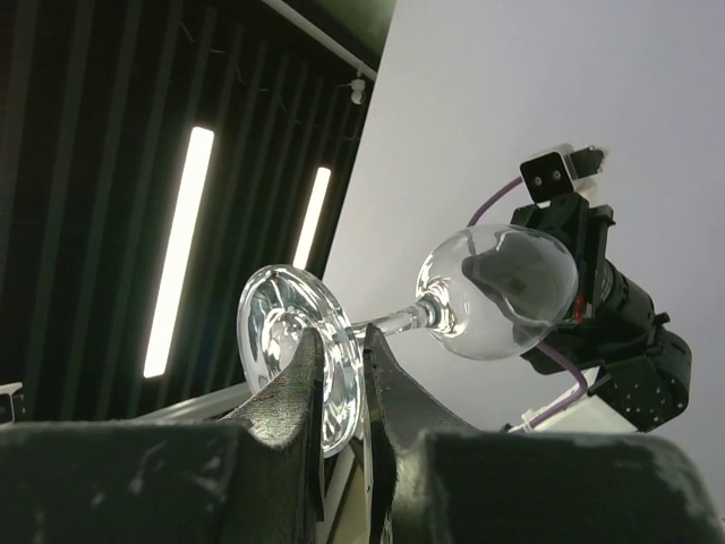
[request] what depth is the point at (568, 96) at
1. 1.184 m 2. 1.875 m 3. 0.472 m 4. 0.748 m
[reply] 4
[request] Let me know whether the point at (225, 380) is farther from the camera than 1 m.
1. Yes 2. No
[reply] 1
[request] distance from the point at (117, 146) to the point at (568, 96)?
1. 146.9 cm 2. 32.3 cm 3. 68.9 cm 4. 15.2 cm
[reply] 1
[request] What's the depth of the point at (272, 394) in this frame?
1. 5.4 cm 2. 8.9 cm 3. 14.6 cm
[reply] 2
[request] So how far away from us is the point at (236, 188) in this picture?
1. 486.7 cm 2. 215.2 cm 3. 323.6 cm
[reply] 2
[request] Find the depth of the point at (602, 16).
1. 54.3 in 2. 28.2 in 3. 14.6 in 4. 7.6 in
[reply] 2
